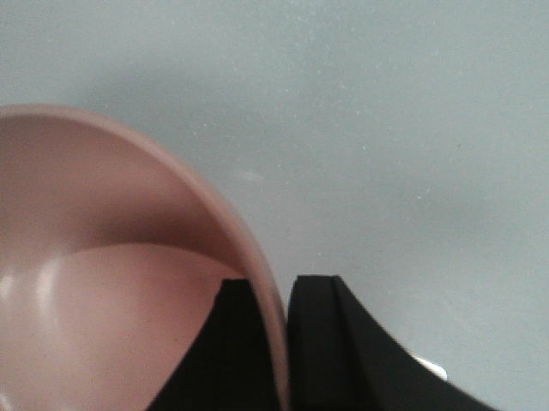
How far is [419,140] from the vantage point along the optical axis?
0.577 feet

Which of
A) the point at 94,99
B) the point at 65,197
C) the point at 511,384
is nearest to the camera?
the point at 65,197

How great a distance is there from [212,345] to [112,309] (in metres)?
0.079

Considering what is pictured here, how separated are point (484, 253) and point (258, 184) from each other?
9.5 centimetres

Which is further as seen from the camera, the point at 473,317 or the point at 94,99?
the point at 94,99

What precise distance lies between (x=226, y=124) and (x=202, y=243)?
5.8 cm

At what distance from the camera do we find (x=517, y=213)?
6.62 inches

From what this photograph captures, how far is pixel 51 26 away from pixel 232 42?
0.093 m

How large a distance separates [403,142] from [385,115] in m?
0.014

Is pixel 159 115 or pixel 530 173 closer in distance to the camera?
pixel 530 173

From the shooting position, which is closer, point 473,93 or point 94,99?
point 473,93

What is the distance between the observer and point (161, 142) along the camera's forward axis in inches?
7.36

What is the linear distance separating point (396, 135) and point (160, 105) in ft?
0.341

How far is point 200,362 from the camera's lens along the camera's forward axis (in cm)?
8.2

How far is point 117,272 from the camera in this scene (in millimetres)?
153

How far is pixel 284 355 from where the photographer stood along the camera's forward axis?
9.3 cm

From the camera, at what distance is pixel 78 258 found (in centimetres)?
15.4

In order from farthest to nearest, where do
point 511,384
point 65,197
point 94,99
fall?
1. point 94,99
2. point 511,384
3. point 65,197

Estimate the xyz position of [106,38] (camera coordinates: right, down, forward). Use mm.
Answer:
(-77, -74, 200)

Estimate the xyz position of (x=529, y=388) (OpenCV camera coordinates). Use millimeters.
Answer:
(100, 75, 164)

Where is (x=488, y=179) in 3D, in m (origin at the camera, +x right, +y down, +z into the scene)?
(0.087, -0.007, 0.171)

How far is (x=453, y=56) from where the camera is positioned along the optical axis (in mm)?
176

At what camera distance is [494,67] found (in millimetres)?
173
